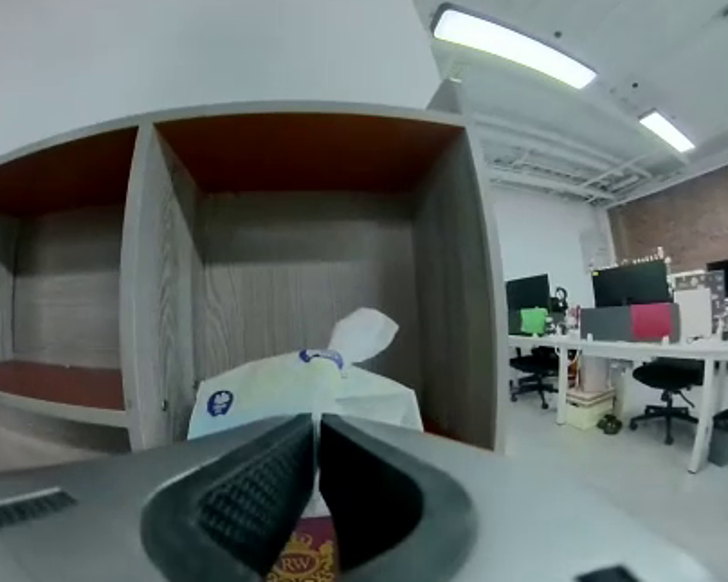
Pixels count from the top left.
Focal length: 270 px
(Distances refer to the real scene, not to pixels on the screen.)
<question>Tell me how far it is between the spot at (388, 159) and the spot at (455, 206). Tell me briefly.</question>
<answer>Just about 76 mm.</answer>
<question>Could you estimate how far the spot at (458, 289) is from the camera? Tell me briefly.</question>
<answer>That's 237 mm.</answer>
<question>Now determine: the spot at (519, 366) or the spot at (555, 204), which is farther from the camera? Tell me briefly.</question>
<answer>the spot at (555, 204)</answer>
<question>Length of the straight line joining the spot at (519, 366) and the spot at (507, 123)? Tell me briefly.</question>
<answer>Around 2471 mm, point to point.</answer>
